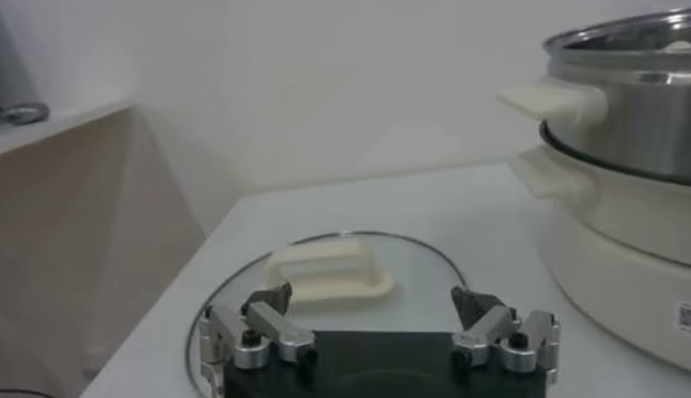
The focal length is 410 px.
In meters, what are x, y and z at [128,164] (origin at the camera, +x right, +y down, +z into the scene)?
(-0.403, -0.064, 0.762)

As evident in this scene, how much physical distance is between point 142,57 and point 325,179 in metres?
0.365

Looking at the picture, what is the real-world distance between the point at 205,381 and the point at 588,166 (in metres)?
0.357

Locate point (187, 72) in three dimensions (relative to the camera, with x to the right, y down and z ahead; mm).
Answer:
(-261, -210, 675)

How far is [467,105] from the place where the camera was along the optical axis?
636 millimetres

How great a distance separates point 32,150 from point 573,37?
2.970 ft

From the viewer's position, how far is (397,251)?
48.1cm

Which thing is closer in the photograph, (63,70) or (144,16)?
(144,16)

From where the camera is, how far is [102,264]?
0.871 m

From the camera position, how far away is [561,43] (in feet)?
1.171

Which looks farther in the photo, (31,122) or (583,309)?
(31,122)

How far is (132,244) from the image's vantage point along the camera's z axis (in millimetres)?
839

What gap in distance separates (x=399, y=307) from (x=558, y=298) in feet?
0.481

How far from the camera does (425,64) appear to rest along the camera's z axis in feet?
2.033

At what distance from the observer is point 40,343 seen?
3.282ft

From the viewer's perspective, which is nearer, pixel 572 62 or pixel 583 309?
pixel 572 62

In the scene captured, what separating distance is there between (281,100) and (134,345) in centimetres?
41.5

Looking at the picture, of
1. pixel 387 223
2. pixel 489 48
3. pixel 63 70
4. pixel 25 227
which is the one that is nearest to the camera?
pixel 387 223

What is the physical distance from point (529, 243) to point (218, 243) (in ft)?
1.373

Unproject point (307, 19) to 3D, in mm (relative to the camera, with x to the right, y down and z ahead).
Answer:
(-58, -274, 615)

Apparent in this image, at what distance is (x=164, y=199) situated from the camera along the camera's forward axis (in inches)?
30.85

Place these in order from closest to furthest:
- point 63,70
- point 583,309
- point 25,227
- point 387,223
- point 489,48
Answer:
point 583,309, point 387,223, point 489,48, point 63,70, point 25,227

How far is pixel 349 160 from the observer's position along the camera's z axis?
2.300ft
